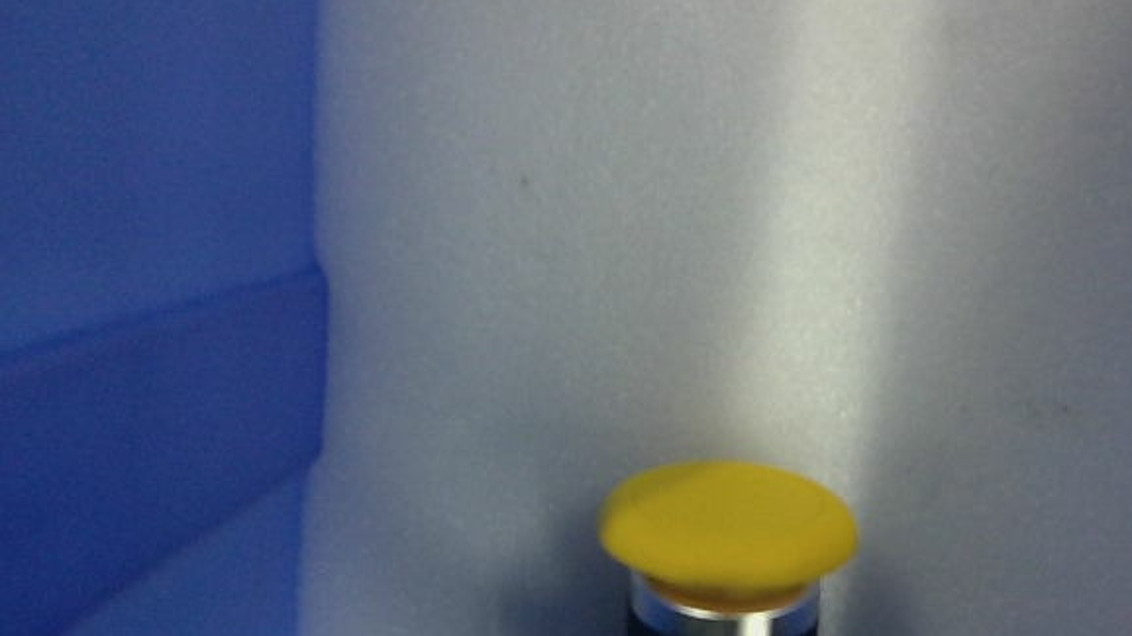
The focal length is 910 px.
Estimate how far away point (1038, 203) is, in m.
0.144
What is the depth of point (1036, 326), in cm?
14.8
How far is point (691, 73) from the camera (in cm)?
14.3
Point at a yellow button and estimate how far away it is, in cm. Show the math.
Position in the image: (720, 530)
Edge pixels: (601, 532), (856, 532)
Size in the image = 856 - 601 = 255 px
True size ≈ 3.9 cm
Depth = focal length × true size / size in the image = 910 × 3.9 / 255 = 13.9 cm
